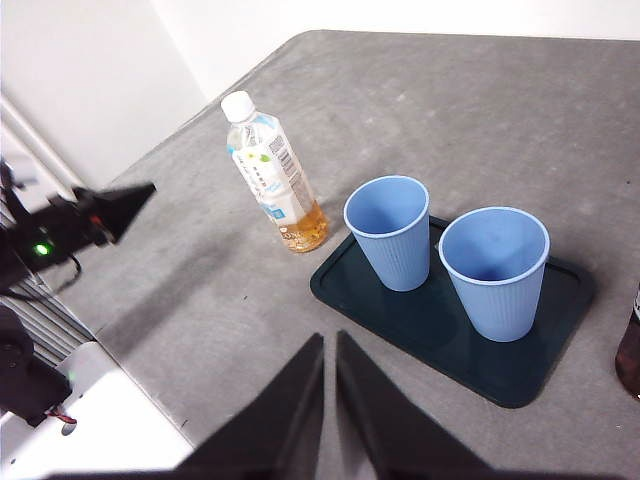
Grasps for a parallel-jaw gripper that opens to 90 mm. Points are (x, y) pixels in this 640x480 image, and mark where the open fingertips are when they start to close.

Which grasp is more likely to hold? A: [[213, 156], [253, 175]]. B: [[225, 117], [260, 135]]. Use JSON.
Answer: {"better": "B", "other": "misses"}

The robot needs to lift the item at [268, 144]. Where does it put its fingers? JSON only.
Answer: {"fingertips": [[215, 137], [280, 110]]}

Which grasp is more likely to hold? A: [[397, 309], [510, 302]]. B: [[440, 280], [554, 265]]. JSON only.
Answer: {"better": "B", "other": "finger_hits_object"}

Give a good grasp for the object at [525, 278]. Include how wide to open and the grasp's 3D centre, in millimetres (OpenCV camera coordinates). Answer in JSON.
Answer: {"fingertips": [[439, 266], [552, 259]], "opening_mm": 90, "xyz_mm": [140, 21, 382]}

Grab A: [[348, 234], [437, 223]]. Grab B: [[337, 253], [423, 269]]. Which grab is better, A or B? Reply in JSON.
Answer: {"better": "A", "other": "slips"}

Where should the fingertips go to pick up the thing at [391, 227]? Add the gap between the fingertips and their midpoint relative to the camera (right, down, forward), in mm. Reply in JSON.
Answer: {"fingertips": [[349, 237], [435, 210]], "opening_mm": 90, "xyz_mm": [64, -14, 451]}

